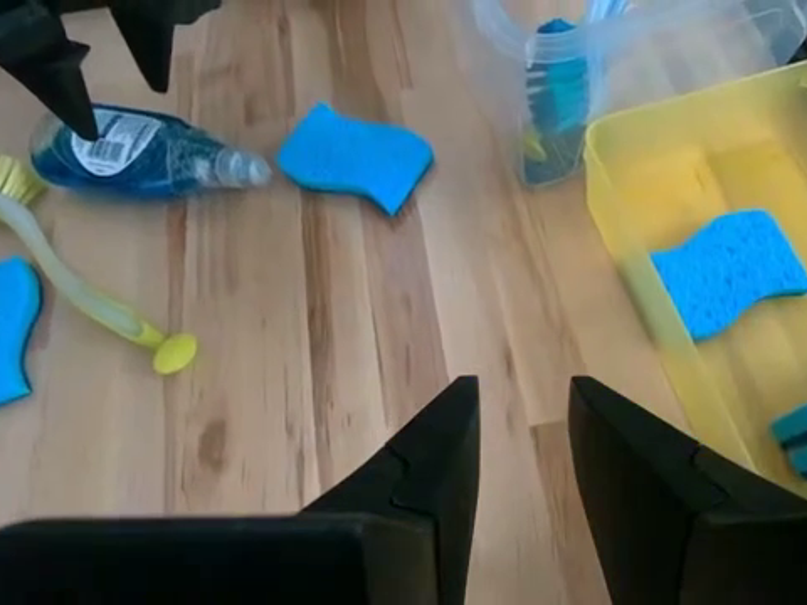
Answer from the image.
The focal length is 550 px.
which way do i move the gripper sideways to get away from the bottle?
right
Which is positioned farther from the gripper's fingertips, the blue sponge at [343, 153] or the white printed label?
the white printed label
do the fingertips undershoot the bottle when the gripper goes 200 mm forward? Return a boolean.
true
